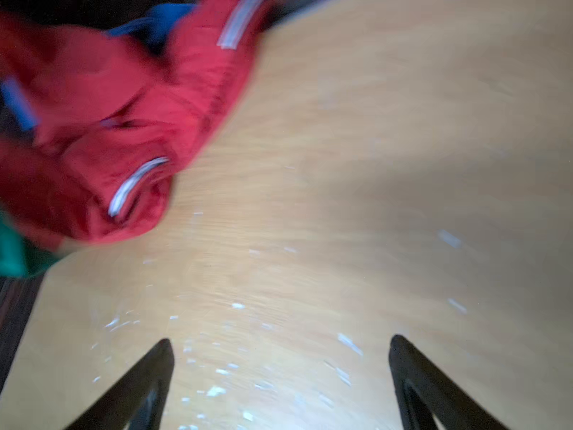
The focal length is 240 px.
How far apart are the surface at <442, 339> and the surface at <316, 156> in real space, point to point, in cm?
Approx. 18 cm.
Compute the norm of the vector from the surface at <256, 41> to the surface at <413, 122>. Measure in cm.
Approx. 27 cm.
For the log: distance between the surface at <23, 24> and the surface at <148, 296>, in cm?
Approx. 40 cm.
